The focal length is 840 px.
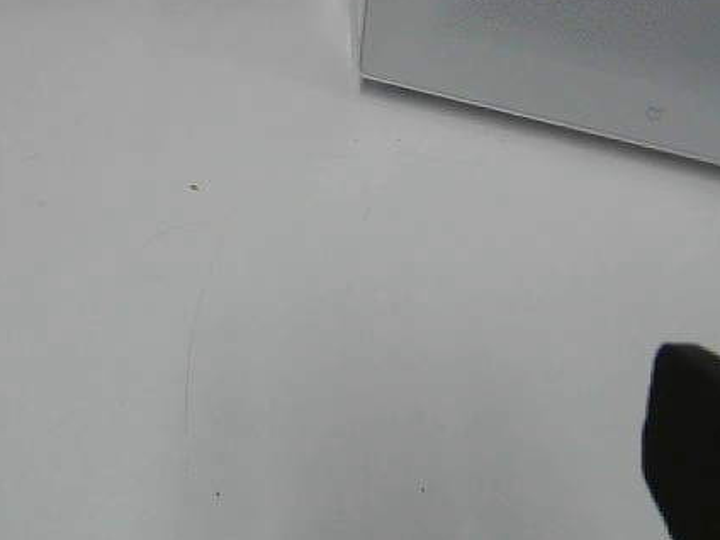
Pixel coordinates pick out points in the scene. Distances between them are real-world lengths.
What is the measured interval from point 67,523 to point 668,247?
0.342 metres

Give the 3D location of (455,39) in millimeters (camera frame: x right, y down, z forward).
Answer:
(57, -136, 494)

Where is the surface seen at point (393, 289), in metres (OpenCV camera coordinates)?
(0.018, 0.010, 0.453)

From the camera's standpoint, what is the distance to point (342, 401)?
40.8cm

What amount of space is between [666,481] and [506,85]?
42.0 centimetres

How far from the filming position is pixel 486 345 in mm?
434

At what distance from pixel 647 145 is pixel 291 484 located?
0.302 metres

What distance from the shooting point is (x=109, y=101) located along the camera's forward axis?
53.6 cm

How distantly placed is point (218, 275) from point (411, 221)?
4.57 inches

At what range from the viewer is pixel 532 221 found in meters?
0.488

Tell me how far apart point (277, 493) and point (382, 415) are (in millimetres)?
63

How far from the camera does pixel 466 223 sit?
1.591 feet

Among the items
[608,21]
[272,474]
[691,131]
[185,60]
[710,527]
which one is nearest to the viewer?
[710,527]

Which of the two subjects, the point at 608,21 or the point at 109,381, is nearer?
the point at 109,381

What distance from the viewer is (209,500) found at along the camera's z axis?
0.372m

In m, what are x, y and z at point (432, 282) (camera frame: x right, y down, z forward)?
(0.039, 0.007, 0.457)

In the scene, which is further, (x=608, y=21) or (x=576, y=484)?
(x=608, y=21)

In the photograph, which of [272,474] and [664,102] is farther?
[664,102]

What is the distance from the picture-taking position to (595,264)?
47.0 centimetres

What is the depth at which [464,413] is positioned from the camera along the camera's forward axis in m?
0.409

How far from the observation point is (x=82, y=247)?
18.04 inches

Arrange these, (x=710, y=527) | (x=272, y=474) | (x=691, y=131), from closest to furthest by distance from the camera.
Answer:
(x=710, y=527) → (x=272, y=474) → (x=691, y=131)

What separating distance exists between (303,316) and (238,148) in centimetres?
13.4
